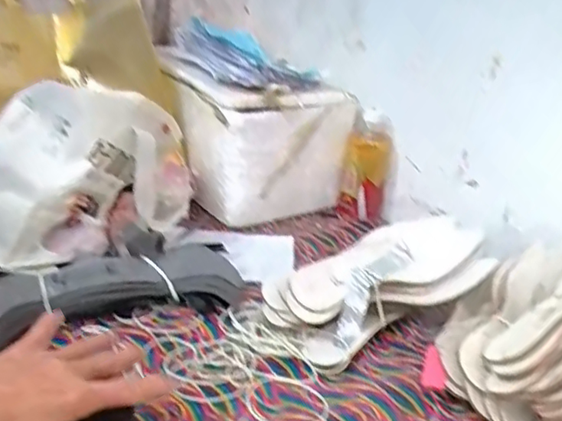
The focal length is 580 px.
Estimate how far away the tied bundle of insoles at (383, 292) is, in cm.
71.4
